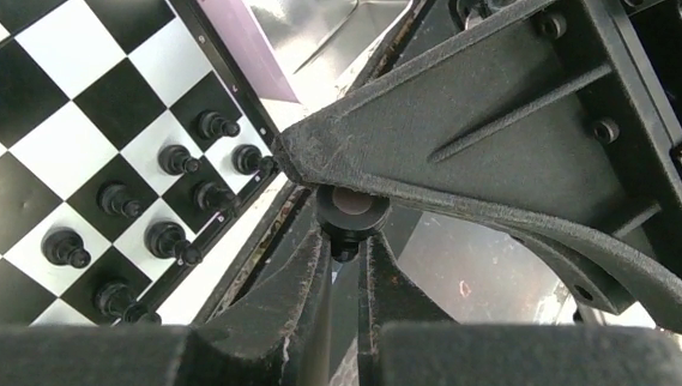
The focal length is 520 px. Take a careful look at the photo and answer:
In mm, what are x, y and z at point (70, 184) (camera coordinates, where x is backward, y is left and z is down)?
(-235, 119, -4)

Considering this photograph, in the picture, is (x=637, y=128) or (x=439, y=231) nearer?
(x=637, y=128)

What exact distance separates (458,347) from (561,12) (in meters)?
0.111

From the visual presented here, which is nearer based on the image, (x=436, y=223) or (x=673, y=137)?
(x=673, y=137)

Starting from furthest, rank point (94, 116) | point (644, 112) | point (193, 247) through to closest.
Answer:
1. point (193, 247)
2. point (94, 116)
3. point (644, 112)

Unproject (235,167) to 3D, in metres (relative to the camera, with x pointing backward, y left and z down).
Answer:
(-0.295, 0.059, -0.015)

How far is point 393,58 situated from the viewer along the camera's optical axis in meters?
0.403

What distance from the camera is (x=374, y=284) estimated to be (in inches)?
3.84

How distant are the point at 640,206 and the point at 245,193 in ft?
0.728

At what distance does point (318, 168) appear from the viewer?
4.71 inches

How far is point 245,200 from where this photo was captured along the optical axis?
1.008ft

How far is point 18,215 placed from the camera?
22.4cm

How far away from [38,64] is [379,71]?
0.792 ft

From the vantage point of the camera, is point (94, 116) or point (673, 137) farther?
point (94, 116)

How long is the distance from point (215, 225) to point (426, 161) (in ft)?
0.644

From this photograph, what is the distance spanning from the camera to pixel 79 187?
238mm

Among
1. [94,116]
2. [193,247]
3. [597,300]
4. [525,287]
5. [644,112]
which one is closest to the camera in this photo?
[644,112]

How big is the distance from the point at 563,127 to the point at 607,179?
0.019 m

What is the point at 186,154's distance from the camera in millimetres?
267

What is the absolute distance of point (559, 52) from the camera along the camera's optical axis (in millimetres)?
125

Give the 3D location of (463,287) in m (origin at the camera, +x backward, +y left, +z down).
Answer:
(-0.545, -0.129, 0.099)

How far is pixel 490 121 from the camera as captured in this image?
0.407 ft

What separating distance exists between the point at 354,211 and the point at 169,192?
17.2 centimetres
